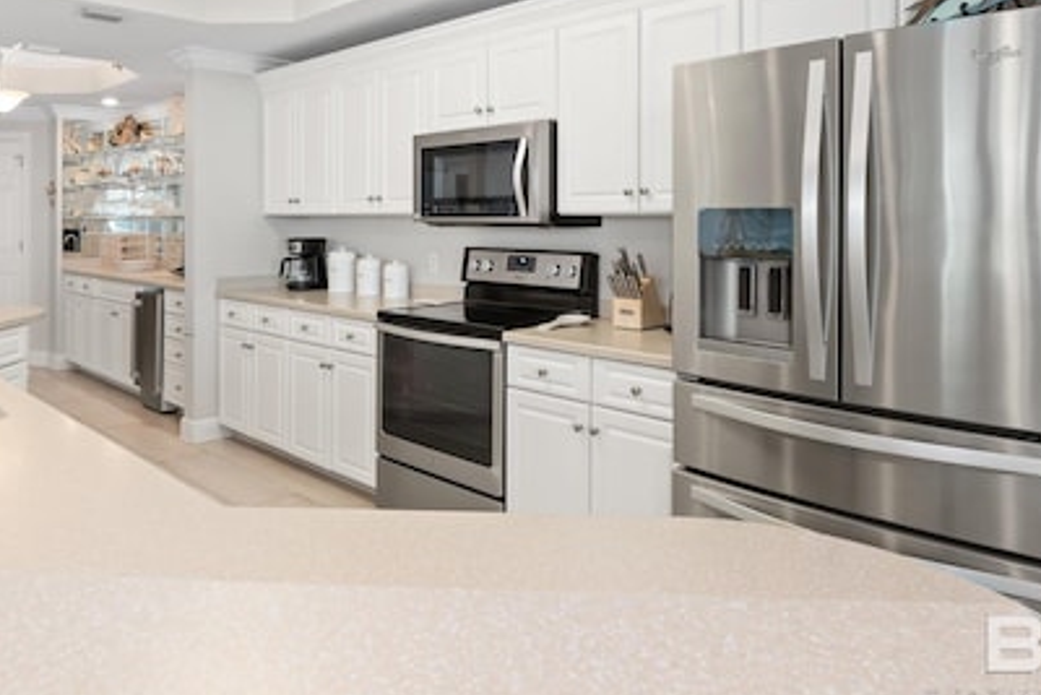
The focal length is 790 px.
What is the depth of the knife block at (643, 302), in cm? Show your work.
Opposite edges: (610, 305), (665, 306)
Actual size ≈ 20.9 cm
Size in pixels = √((665 − 610)² + (306 − 305)²) = 55 px
Distance from the camera = focal length × actual size / size in pixels = 790 × 20.9 / 55 = 300.2 cm
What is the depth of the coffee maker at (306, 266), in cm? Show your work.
Opposite edges: (303, 236), (303, 290)
Actual size ≈ 32.2 cm
Size in pixels = 290 − 236 = 54 px
Distance from the camera = focal length × actual size / size in pixels = 790 × 32.2 / 54 = 471.1 cm
